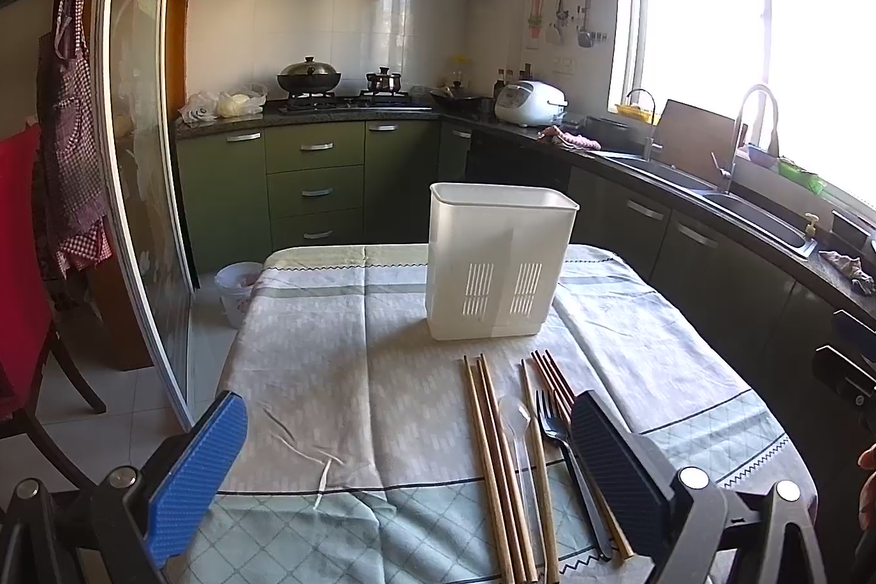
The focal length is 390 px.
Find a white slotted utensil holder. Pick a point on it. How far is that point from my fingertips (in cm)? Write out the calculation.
Where the fingertips would meet: at (407, 389), depth ≈ 13.1 cm
White slotted utensil holder: at (497, 263), depth ≈ 37.5 cm
Ahead = object depth - fingertip depth = 37.5 - 13.1 = 24.4 cm
Right of the fingertips ≈ 8.7 cm
Down from the fingertips ≈ -5.8 cm
Total distance = √(ahead² + right² + down²) = √(24.4² + 8.7² + (-5.8)²) = 26.5 cm
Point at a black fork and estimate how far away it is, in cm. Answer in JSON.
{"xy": [554, 427], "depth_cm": 31.4}
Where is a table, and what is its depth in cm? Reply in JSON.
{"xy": [348, 355], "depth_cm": 39.4}
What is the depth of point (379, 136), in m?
1.766
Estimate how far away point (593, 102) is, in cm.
157.8
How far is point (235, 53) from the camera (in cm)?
170.2
